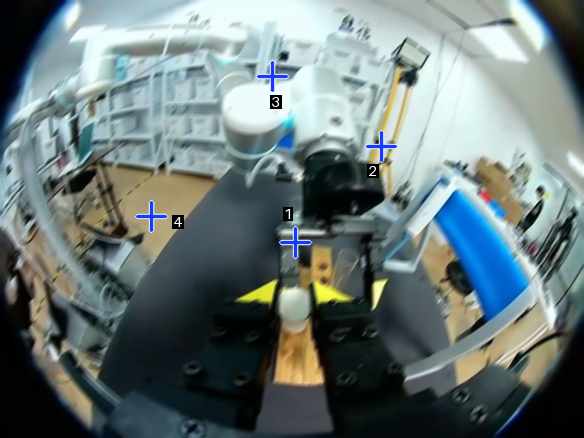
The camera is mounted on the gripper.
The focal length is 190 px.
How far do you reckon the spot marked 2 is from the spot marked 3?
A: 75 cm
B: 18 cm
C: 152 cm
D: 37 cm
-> C
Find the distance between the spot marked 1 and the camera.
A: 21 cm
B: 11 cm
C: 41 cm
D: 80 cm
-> A
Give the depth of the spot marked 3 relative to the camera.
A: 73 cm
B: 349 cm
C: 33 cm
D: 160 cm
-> D
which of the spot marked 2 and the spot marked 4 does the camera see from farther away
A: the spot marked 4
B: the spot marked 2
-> B
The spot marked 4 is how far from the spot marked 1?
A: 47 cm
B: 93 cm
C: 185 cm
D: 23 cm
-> C
